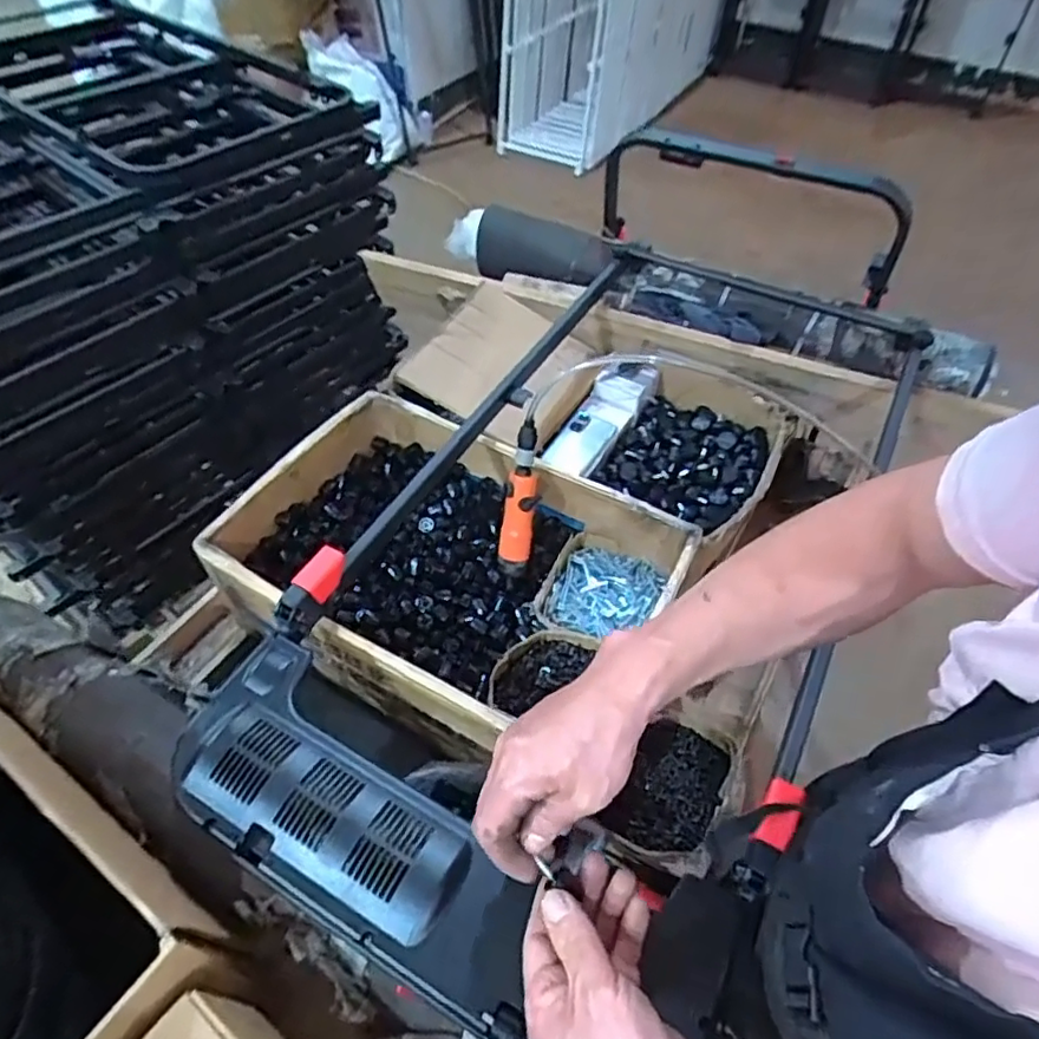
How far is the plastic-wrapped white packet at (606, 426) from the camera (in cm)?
109.8
